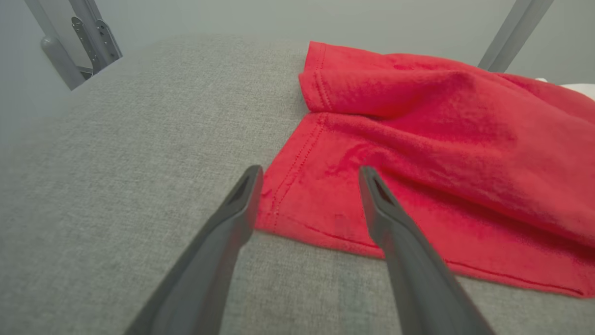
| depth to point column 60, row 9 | 54.0 centimetres |
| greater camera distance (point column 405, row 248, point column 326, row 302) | point column 326, row 302 |
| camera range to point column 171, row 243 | 12.5 centimetres |
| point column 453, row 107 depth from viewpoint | 14.3 centimetres |
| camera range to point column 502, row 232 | 13.0 centimetres |
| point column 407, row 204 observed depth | 14.1 centimetres |
